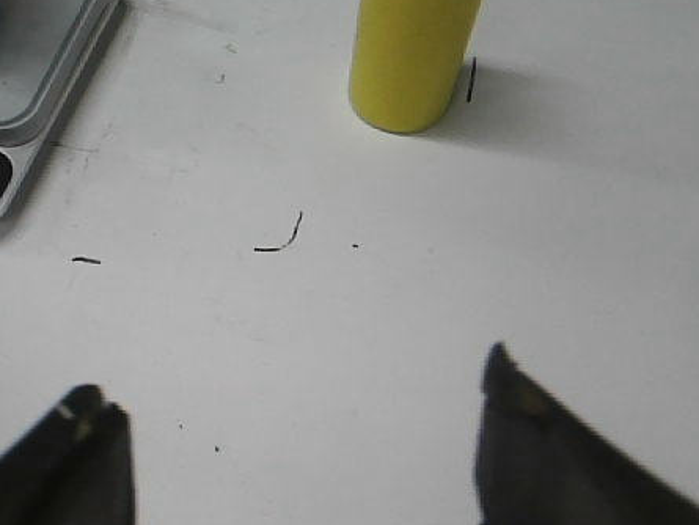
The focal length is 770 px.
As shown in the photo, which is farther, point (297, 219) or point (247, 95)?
point (247, 95)

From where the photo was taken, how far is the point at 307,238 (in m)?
0.432

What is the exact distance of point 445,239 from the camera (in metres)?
0.440

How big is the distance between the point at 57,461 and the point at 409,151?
39.3cm

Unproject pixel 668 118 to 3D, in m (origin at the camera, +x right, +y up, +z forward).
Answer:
(0.195, 0.089, 0.493)

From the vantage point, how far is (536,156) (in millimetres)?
472

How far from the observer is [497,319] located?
16.52 inches

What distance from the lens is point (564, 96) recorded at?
49.5cm

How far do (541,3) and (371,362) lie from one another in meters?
0.285

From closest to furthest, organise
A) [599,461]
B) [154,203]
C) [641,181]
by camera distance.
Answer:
[599,461] → [154,203] → [641,181]

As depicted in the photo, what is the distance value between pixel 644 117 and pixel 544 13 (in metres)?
0.099

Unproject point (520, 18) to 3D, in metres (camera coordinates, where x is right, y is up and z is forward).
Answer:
(0.114, 0.163, 0.523)

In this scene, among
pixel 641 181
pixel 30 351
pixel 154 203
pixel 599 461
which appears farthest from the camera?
pixel 641 181

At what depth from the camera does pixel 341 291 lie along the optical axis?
419 millimetres

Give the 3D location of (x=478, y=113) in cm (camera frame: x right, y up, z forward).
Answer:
(7.9, 9.2, 48.3)

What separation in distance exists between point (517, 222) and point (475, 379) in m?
0.099

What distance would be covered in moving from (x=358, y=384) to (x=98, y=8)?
0.276 metres

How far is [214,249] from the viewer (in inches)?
16.69

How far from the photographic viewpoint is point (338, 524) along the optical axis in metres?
0.364

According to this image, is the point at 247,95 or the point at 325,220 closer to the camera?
the point at 325,220

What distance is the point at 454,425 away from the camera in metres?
0.391

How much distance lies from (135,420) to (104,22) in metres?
0.250

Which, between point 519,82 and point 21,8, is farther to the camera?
point 519,82
